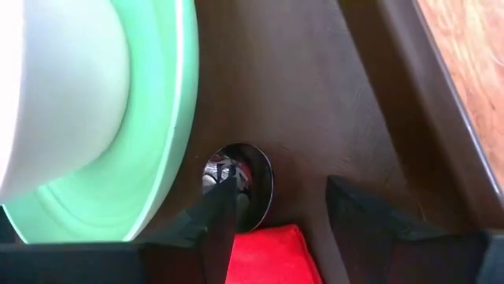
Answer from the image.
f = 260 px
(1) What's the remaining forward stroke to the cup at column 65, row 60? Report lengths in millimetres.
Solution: The cup at column 65, row 60 lies ahead of the gripper tips, along the gripper axis, by 29 mm.
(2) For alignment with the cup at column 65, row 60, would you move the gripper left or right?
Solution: To line up with the cup at column 65, row 60, the gripper must shift left.
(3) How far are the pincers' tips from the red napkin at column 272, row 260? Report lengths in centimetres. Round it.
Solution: The red napkin at column 272, row 260 lies roughly 4 cm from the fingertips.
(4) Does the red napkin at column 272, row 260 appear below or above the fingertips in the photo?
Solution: In the photo, the red napkin at column 272, row 260 is below the fingertips.
